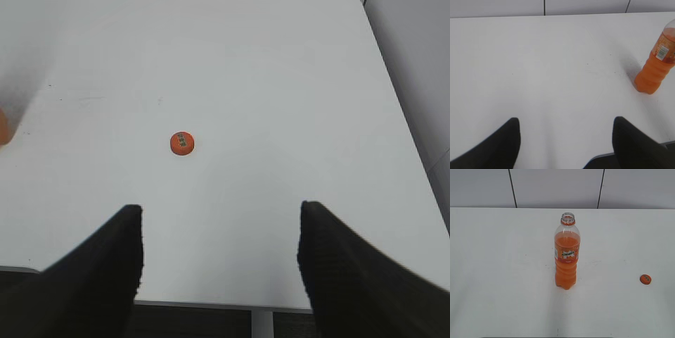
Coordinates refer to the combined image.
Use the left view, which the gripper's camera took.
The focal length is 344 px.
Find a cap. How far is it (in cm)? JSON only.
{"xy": [182, 143], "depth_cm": 41.9}
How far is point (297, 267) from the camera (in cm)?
34.9
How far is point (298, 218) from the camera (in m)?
0.382
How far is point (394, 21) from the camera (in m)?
0.607
